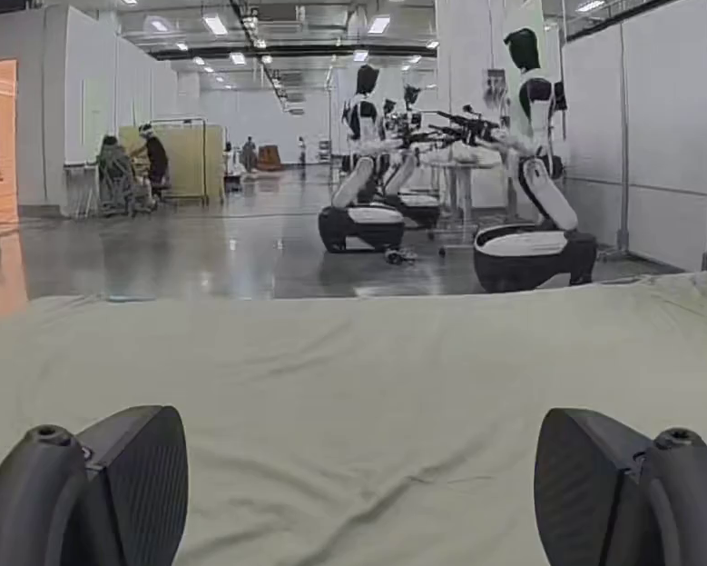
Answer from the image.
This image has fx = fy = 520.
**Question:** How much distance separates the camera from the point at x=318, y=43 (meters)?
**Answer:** 8.01 m

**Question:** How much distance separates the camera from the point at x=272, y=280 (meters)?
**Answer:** 3.65 m

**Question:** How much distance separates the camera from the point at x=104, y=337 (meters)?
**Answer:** 0.99 m

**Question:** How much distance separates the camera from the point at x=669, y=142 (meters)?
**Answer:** 2.90 m

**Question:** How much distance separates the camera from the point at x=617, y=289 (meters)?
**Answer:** 1.27 m

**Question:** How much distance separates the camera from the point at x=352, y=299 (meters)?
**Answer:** 1.29 m

